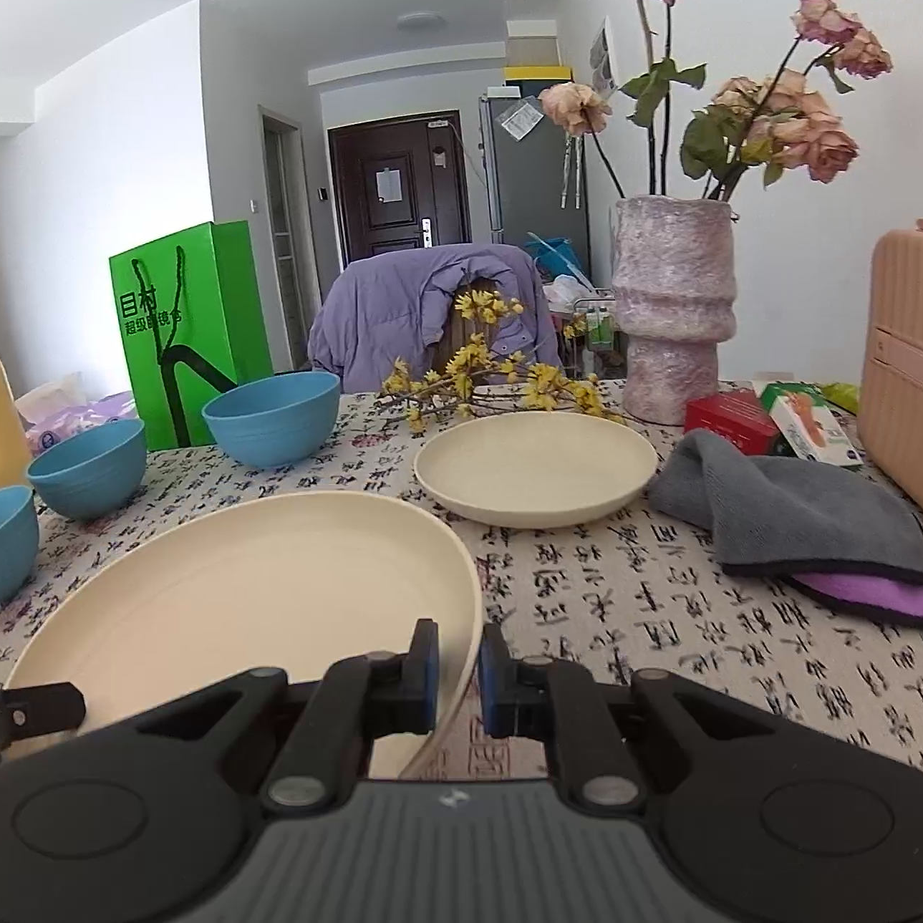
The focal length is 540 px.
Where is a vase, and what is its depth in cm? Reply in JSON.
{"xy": [675, 284], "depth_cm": 45.1}
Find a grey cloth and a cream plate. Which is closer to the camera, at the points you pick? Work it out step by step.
Grey cloth: pixel (778, 517), depth ≈ 28.1 cm
Cream plate: pixel (520, 468), depth ≈ 46.8 cm
Depths: 28.1 < 46.8
Closer to the camera: grey cloth
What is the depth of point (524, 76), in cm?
233.0
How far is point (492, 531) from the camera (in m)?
0.383
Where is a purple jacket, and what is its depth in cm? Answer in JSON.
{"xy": [389, 307], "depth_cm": 116.6}
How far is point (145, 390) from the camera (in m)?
0.595
